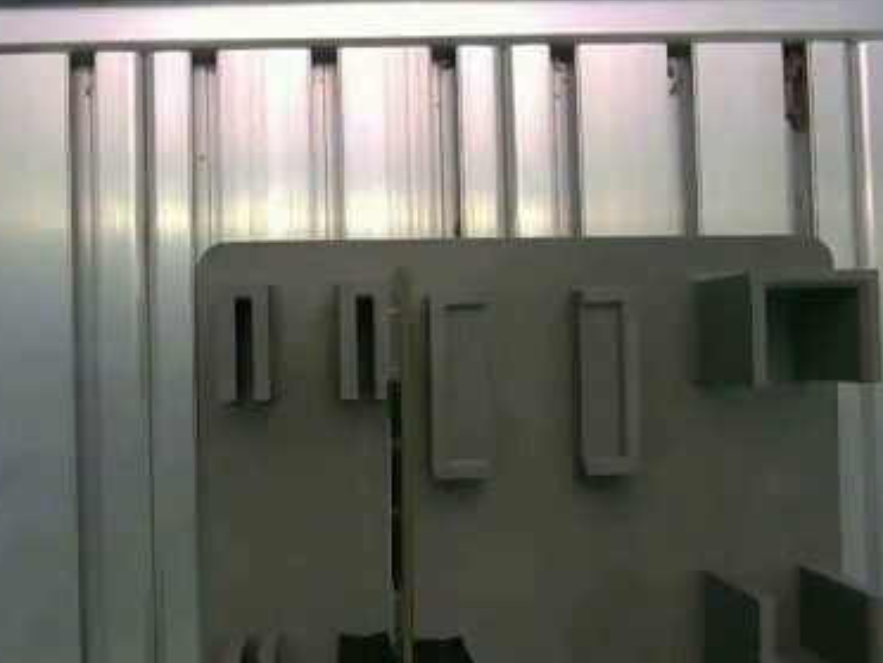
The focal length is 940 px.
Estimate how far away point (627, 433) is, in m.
0.291
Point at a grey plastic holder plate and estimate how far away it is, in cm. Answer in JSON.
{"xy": [589, 481], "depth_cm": 30.1}
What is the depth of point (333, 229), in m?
0.311
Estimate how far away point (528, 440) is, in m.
0.301
